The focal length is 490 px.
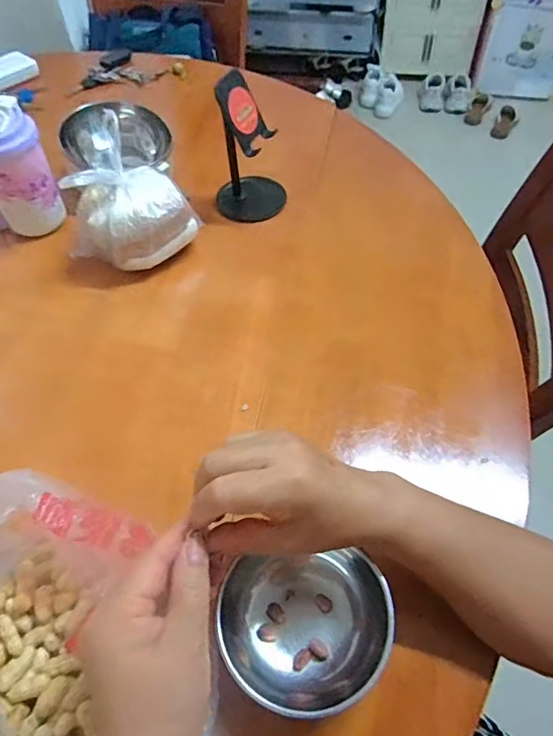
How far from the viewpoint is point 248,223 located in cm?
66.3

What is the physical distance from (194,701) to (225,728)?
108 mm

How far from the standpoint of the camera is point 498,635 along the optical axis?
1.085ft

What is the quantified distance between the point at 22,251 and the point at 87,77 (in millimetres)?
455

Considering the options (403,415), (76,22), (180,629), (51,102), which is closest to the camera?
(180,629)

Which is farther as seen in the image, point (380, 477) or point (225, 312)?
point (225, 312)

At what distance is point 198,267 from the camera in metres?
0.605

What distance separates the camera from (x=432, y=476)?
44.4cm

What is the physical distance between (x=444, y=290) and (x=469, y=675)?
378mm

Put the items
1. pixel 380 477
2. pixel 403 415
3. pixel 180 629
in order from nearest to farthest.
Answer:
pixel 180 629
pixel 380 477
pixel 403 415

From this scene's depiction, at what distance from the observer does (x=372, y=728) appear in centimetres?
32.6

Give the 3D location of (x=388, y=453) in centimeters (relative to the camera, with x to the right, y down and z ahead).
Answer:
(10.6, 8.1, 45.5)

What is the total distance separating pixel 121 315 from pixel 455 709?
0.478 m

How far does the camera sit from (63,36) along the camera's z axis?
1156mm

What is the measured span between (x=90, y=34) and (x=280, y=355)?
1.146m

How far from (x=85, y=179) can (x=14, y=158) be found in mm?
108

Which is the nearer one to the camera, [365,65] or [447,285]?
[447,285]

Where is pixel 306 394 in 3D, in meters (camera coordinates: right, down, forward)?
(0.031, 0.027, 0.491)

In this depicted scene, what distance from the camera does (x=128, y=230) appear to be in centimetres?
55.0

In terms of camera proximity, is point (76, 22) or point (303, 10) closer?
point (76, 22)

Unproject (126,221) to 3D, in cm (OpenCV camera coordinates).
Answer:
(-16.9, -16.4, 54.6)

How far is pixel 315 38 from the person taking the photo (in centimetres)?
230.7

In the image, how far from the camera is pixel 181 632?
0.260m
